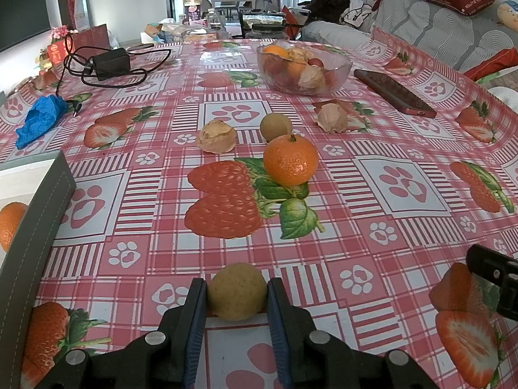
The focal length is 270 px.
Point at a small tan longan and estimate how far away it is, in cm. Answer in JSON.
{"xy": [236, 291], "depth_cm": 10.6}
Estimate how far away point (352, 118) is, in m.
0.255
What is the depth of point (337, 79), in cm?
27.3
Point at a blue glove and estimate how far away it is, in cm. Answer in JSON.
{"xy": [41, 119], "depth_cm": 26.9}
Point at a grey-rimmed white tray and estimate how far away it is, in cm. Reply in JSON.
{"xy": [25, 228], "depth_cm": 11.8}
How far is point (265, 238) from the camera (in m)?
0.151
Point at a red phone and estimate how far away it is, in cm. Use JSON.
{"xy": [393, 92], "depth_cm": 31.4}
